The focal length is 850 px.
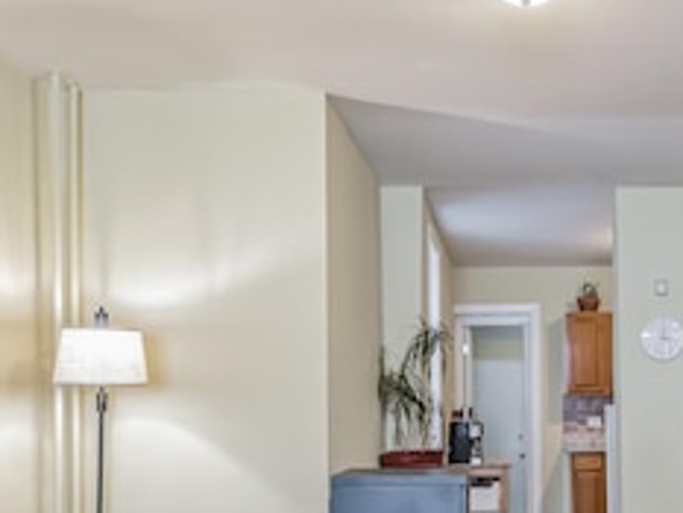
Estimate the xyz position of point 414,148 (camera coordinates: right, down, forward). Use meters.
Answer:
(0.35, -0.47, 3.94)

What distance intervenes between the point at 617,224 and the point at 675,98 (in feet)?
4.74

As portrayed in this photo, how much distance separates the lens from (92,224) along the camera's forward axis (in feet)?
11.3

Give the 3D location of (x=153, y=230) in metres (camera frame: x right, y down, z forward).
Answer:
(-0.65, -0.07, 3.42)

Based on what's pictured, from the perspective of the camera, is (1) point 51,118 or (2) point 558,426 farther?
(2) point 558,426

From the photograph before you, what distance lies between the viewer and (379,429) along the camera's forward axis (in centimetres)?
433

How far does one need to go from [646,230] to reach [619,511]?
1.54m

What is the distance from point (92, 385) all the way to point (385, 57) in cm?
150

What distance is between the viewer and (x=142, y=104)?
11.5 feet

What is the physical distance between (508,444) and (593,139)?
487 centimetres

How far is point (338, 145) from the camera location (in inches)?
141

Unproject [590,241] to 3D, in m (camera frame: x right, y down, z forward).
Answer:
(1.86, -0.12, 6.21)

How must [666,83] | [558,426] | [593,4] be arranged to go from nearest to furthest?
[593,4] → [666,83] → [558,426]

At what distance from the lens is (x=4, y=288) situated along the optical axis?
10.4 ft

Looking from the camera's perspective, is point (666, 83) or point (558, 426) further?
point (558, 426)

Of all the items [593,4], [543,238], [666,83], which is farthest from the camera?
[543,238]

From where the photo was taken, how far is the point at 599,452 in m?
7.02

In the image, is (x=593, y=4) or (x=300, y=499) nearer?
(x=593, y=4)

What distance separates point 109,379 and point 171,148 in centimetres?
95

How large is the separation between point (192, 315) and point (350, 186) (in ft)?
3.00

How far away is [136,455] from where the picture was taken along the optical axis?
3.31 m

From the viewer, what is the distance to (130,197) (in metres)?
3.45

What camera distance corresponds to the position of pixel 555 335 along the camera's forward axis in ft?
24.8
